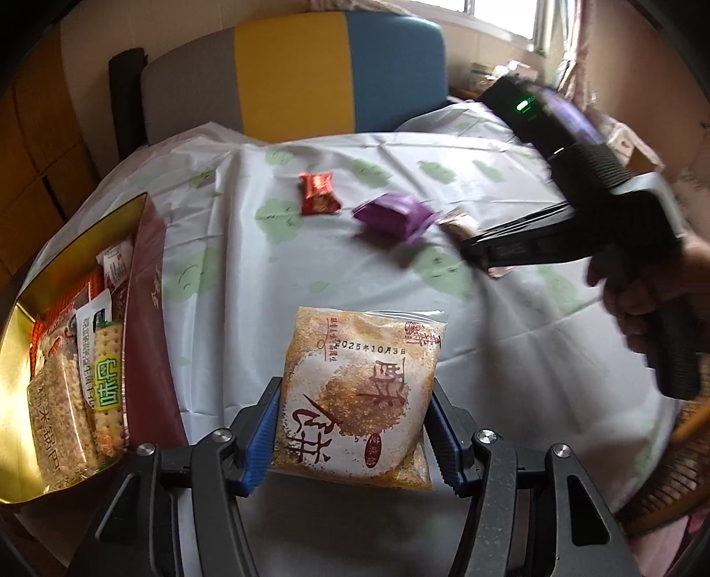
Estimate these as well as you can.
Tell me which of the biscuit pack at 364,354 and the open box at 147,319 sits nearer to the lens.
The biscuit pack.
How far is the spot at pixel 325,368 from me, looking through this camera? No need to be exact.
Around 106 millimeters.
The spot at pixel 473,450 or the spot at pixel 478,409: which one is nearer the camera?
The spot at pixel 473,450.
Please tell me whether the spot at pixel 537,170 or the spot at pixel 553,393 is farther from the camera.
The spot at pixel 537,170.
what depth is the spot at pixel 298,520 at
No need to be exact.
Around 101 millimeters.
Need depth of the spot at pixel 458,288 from the camera. No need to be exact.
Around 192 millimeters.
What's the straight distance from the spot at pixel 473,450 over to the open box at 147,319? No need to be exact.
Around 183 millimeters.
What distance separates the spot at pixel 298,520 from the biscuit pack at 364,354? No need to be exact.
Around 90 millimeters.
